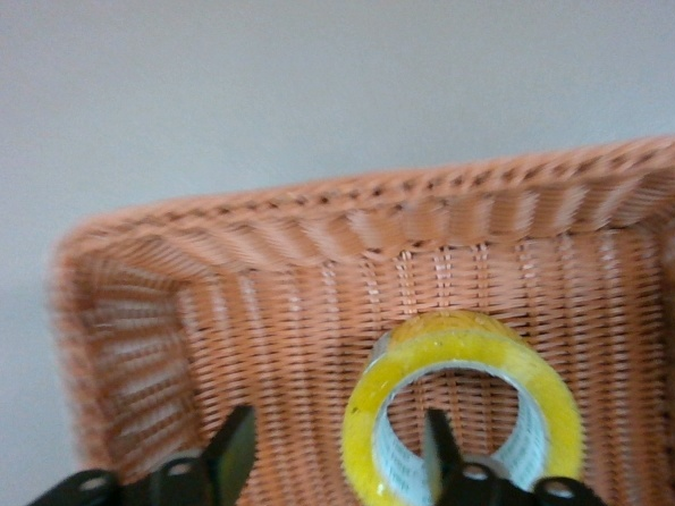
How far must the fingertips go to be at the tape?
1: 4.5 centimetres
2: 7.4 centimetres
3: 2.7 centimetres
2
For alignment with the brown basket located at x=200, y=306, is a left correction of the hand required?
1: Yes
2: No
1
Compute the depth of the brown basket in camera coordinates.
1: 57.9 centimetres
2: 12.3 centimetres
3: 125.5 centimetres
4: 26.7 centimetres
4
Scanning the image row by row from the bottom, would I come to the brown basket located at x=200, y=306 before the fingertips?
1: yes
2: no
2
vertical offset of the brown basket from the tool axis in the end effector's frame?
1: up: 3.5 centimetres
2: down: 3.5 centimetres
1
